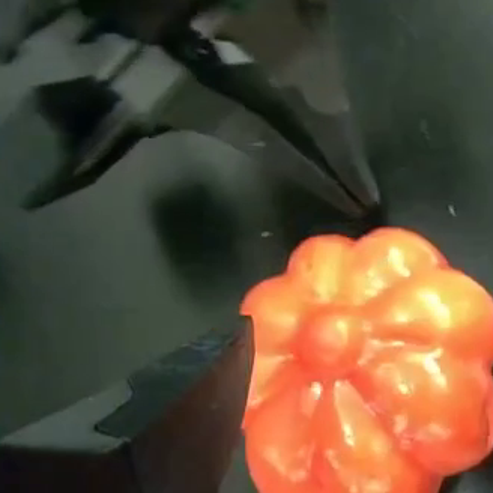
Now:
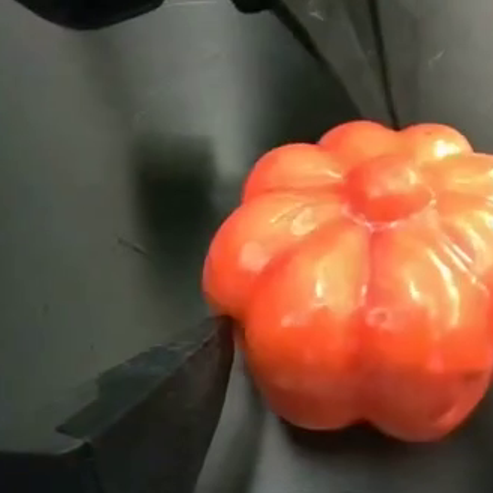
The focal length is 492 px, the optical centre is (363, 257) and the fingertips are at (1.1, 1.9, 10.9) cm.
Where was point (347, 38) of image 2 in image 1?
[287, 151]
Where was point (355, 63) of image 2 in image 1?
[302, 165]
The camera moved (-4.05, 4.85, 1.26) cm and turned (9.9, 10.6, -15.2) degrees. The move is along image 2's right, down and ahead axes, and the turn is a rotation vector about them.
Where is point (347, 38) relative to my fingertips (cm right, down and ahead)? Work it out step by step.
In image 1: (287, 151)
Lens distortion: small
Corrected for the turn = (287, 151) rotated by (-9.9, -10.6, 15.2) degrees = (214, 206)
Shift in y = 206 − 38 = 168 px
Pixels from centre = 206 − 257 = -51 px
Depth = (focal length × move down − pixels from centre × move ahead) ÷ shift = (492 × 4.85 − (-51) × 1.26) ÷ 168 = (2386.2 − (-64.26)) ÷ 168 = 2450.46 ÷ 168 = 14.6 cm
Right of the camera = (x − centre x) × depth ÷ focal length = (347 − 363) × 14.6 ÷ 492 = -0.5 cm
Down from the camera = (y − centre y) × depth ÷ focal length = (38 − 257) × 14.6 ÷ 492 = -6.5 cm
Offset = (right, down, depth) − fingertips = (-0.5, -6.5, 14.6) − (1.1, 1.9, 10.9) = (-1.6, -8.4, 3.7) cm
If I closed now, would that point be between the fingertips? no
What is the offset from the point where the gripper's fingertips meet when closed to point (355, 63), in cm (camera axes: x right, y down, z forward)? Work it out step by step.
In image 1: (302, 165)
Lens distortion: small
Corrected for the turn = (302, 165) rotated by (-9.9, -10.6, 15.2) degrees = (225, 223)
Shift in y = 223 − 63 = 160 px
Pixels from centre = 223 − 257 = -34 px
Depth = (focal length × move down − pixels from centre × move ahead) ÷ shift = (492 × 4.85 − (-34) × 1.26) ÷ 160 = (2386.2 − (-42.84)) ÷ 160 = 2429.04 ÷ 160 = 15.2 cm
Right of the camera = (x − centre x) × depth ÷ focal length = (355 − 363) × 15.2 ÷ 492 = -0.2 cm
Down from the camera = (y − centre y) × depth ÷ focal length = (63 − 257) × 15.2 ÷ 492 = -6.0 cm
Offset = (right, down, depth) − fingertips = (-0.2, -6.0, 15.2) − (1.1, 1.9, 10.9) = (-1.3, -7.9, 4.3) cm
If I closed now, would that point be between the fingertips? no
